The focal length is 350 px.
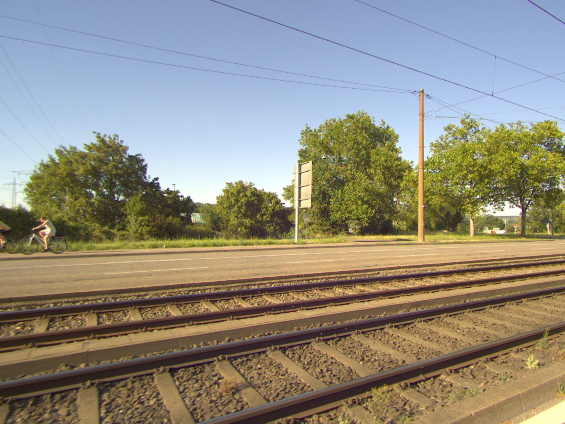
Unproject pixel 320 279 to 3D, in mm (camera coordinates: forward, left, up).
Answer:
(9193, -1012, -1725)

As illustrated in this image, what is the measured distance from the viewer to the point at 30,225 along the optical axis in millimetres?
21060

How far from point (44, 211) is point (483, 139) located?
1578 inches

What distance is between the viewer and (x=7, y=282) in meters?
8.37

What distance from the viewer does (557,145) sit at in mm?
39944

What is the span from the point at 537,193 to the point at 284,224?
3357 centimetres

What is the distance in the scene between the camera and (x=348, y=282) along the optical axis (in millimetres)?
8945

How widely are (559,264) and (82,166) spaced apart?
1104 inches

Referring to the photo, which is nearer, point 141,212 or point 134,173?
point 141,212

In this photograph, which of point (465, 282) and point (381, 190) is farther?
point (381, 190)

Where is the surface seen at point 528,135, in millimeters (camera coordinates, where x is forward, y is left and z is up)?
(39451, -28511, 8504)

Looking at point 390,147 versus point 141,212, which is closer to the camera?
point 141,212

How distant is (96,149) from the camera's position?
98.6 feet

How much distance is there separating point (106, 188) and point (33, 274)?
22892 millimetres

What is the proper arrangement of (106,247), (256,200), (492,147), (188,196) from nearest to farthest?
1. (106,247)
2. (256,200)
3. (188,196)
4. (492,147)

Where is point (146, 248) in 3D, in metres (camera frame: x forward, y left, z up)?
(17.18, 6.61, -1.73)

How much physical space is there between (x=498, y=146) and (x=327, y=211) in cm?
1994

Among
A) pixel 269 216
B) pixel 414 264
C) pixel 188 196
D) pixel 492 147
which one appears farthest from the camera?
pixel 269 216

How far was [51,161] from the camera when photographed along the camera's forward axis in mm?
24985

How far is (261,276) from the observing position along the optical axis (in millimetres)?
8765

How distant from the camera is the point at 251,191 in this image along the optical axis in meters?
31.5

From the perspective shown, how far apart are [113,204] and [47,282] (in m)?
19.4

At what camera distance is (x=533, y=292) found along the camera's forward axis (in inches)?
297
